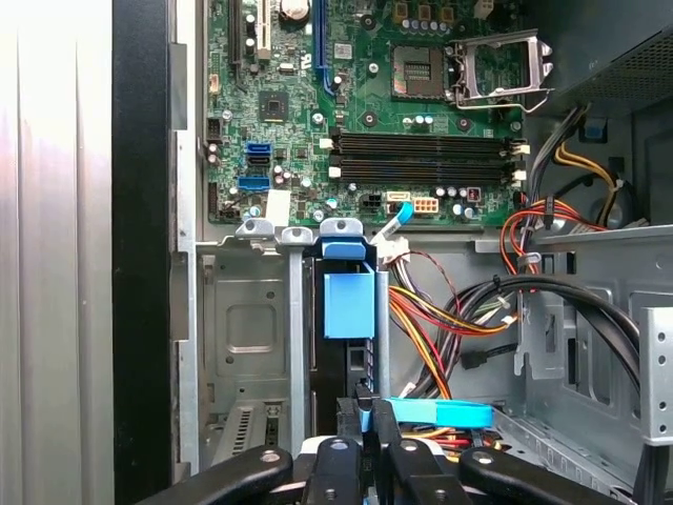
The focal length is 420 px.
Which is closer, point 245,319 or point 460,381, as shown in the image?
point 245,319

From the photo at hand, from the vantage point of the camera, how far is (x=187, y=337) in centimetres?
15.0

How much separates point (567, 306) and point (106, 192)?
0.366 m

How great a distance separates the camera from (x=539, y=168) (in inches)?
12.68

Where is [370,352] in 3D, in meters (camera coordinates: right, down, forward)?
(0.014, 0.040, 0.175)

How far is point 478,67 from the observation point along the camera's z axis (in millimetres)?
324

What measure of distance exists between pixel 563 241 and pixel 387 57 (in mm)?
186

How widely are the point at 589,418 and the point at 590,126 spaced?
0.236m

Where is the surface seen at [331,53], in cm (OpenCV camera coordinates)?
(-0.4, -15.4, 31.1)

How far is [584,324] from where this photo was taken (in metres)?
0.328

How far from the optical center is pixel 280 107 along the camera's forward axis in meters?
0.305

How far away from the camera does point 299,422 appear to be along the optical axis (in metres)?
0.169

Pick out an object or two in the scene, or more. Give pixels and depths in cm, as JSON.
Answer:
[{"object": "disk", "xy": [349, 305], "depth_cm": 16.9}]

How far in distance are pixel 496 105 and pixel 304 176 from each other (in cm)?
15.7

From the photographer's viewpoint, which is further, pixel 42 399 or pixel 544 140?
pixel 544 140

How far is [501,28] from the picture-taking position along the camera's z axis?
1.071ft

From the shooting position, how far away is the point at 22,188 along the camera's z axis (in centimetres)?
29.8
